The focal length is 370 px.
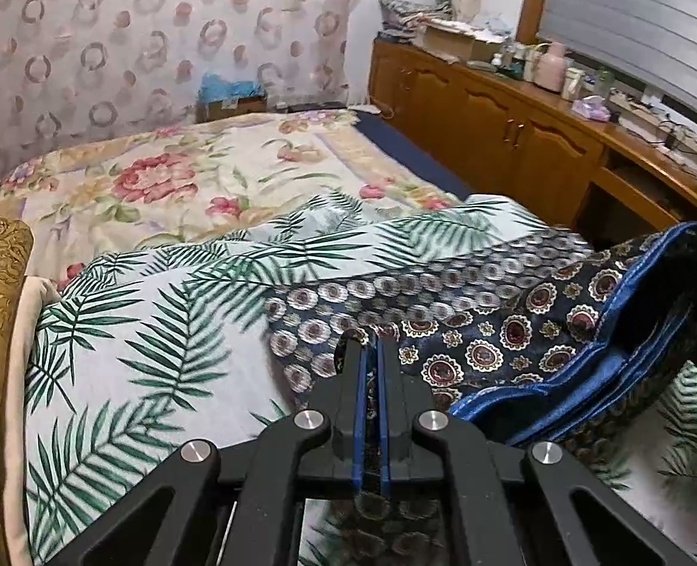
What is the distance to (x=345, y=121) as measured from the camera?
1298 mm

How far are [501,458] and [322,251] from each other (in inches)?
10.13

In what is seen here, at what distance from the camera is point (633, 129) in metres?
1.058

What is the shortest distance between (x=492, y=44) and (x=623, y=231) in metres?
1.033

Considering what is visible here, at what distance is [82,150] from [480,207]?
130.6 centimetres

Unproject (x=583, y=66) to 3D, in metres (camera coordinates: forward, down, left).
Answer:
(1.164, -0.948, -1.031)

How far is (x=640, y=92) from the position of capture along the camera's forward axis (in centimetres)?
101.9

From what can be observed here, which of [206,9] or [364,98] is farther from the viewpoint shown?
[364,98]

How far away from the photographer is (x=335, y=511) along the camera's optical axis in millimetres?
159

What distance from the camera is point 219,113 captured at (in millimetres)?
1511

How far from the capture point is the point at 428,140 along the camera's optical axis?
5.667 ft

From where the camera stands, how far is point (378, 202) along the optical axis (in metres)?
0.887

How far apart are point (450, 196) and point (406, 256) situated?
2.319ft

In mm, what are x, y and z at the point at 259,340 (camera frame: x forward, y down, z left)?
(241, 39, 60)

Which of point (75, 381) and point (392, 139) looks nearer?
point (75, 381)

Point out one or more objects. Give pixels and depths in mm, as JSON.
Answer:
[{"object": "bed", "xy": [157, 335], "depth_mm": 228}]

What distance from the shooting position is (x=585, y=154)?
1.038m
